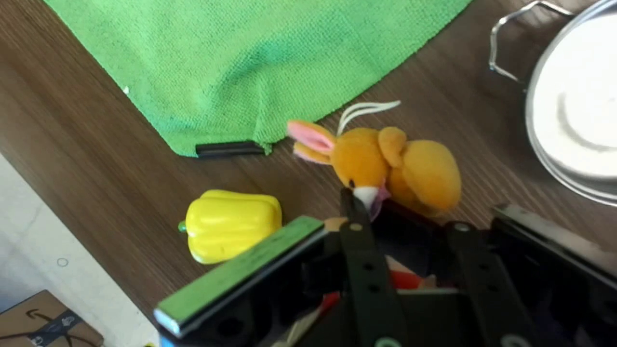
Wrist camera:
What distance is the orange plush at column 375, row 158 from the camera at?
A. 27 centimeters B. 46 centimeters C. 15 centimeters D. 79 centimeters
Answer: C
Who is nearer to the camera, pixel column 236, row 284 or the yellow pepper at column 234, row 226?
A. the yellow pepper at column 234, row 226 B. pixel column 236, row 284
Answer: B
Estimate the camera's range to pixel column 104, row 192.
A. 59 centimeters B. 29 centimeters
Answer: B
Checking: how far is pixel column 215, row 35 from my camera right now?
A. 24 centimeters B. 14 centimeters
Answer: A
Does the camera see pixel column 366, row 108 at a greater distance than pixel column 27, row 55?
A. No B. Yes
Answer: A
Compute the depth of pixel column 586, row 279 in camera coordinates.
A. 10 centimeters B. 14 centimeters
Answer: A
